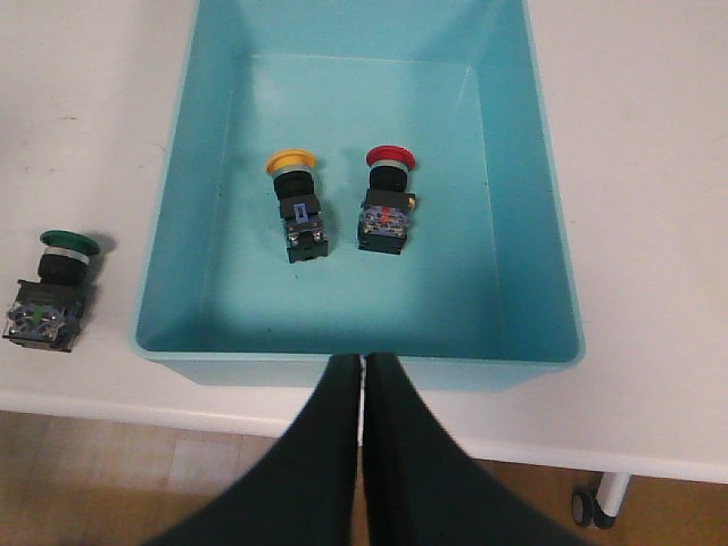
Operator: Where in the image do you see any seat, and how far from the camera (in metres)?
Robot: No seat in view, so I can't say.
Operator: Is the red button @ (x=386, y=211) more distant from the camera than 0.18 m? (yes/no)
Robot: Yes.
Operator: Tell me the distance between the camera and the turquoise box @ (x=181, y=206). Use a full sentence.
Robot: As far as I can tell, the turquoise box @ (x=181, y=206) is 0.349 m from the camera.
